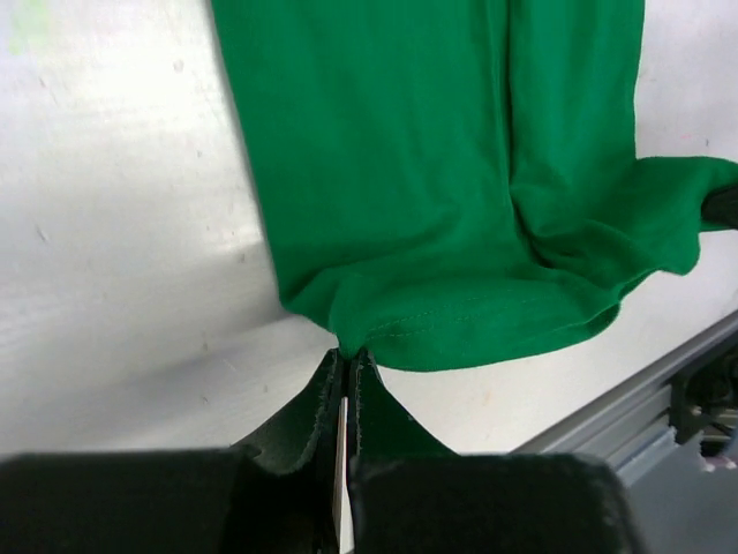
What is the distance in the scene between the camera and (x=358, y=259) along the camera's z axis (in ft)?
0.623

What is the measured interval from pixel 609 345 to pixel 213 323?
10.69 inches

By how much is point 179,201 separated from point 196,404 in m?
0.077

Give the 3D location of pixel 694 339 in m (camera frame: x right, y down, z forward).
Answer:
(0.275, 0.051, 0.384)

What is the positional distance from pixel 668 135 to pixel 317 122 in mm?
259

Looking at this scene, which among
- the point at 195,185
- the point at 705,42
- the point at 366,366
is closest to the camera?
the point at 366,366

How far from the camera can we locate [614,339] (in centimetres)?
31.8

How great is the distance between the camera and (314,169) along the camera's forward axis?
17.4 centimetres

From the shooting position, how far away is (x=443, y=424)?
245 mm

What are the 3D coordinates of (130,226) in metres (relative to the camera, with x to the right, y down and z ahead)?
(-0.082, -0.018, 0.148)

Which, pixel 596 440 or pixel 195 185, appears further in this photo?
pixel 596 440

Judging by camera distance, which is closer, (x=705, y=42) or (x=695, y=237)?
(x=695, y=237)

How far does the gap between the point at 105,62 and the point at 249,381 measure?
0.396 ft

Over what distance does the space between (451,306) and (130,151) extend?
125 mm

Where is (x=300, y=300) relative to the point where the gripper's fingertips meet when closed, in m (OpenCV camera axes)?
(-0.022, -0.017, 0.030)

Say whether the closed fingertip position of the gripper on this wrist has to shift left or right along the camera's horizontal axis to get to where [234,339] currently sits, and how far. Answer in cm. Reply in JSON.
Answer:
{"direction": "left", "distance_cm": 4.7}

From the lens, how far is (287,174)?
6.66 inches

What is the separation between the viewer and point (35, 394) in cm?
14.4

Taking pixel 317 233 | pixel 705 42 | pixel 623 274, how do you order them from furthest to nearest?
pixel 705 42 > pixel 623 274 > pixel 317 233

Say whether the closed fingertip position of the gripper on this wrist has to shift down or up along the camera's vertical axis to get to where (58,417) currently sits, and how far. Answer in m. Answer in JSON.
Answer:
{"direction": "down", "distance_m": 0.021}

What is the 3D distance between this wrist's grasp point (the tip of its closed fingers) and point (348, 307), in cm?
2.5

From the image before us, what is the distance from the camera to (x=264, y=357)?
0.599 ft

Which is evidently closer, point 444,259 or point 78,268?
point 78,268

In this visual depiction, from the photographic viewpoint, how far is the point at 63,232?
0.457 ft

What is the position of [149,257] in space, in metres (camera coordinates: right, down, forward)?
(-0.078, -0.008, 0.153)

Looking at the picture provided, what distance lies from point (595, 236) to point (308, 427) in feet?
0.615

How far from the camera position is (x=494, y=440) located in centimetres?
27.1
